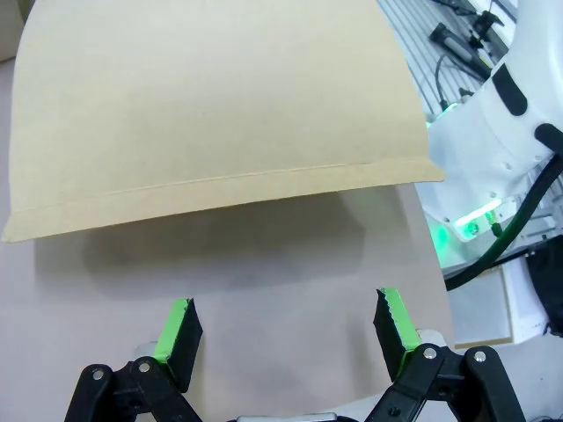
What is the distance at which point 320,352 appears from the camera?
0.169m

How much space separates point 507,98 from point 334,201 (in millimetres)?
207

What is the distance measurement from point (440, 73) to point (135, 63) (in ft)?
1.963

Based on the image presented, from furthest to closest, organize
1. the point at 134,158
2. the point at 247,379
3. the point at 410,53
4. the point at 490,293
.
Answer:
the point at 490,293 → the point at 410,53 → the point at 247,379 → the point at 134,158

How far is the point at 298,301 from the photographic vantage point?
17.7cm

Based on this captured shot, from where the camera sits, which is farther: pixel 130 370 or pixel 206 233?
pixel 206 233

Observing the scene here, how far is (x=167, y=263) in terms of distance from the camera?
0.168 metres

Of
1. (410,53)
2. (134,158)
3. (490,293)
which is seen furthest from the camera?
(490,293)

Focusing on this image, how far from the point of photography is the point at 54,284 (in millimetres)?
147

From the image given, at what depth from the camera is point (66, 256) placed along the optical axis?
0.507 ft

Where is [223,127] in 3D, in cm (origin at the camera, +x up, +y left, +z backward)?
(4.2, 2.7, -14.5)

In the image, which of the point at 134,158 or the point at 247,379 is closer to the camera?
the point at 134,158

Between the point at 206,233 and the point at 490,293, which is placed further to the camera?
the point at 490,293

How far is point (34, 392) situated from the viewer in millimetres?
120

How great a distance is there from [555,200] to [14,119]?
823 mm

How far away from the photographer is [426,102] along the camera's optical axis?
1.603 feet

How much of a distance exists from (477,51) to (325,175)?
0.779 metres

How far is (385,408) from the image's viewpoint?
6.9cm

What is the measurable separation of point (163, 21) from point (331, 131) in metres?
0.113

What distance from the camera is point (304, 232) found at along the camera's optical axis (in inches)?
7.62

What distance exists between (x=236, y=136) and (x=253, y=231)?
62 mm

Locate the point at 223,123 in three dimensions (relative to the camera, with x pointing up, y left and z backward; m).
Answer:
(0.044, 0.027, -0.145)

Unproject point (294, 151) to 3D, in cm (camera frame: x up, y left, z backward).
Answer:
(3.1, -0.6, -15.1)
